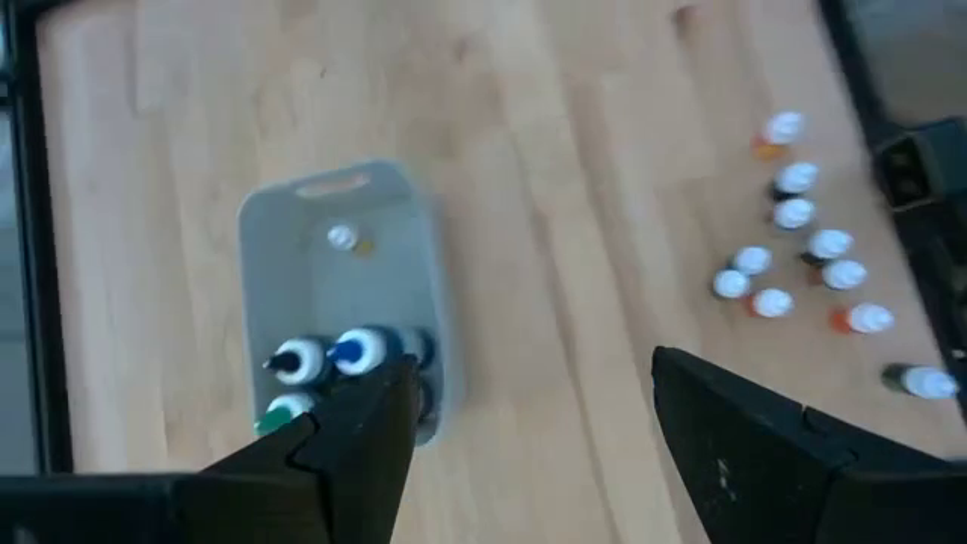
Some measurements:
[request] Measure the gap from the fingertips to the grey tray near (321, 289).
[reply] Close to 346 millimeters.
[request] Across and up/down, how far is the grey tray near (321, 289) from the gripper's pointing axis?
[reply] You'd move 154 millimeters left and 97 millimeters down.
